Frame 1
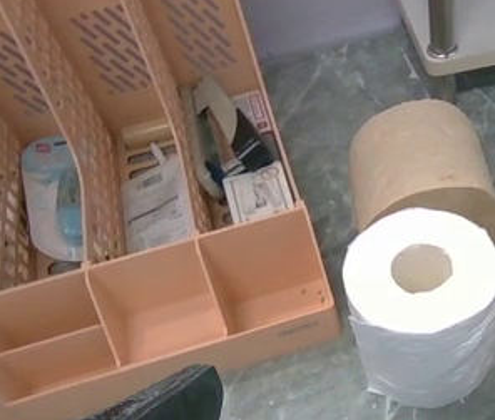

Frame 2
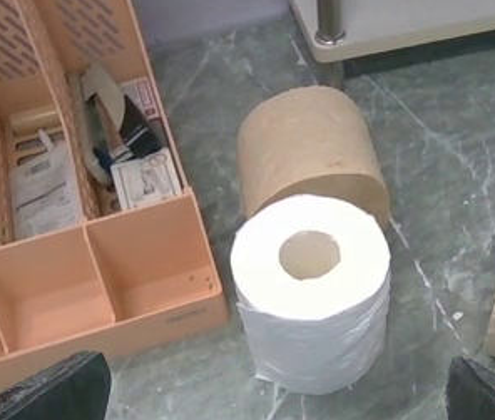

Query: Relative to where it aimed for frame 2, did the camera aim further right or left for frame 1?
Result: Left
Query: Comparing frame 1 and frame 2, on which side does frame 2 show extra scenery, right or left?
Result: Right
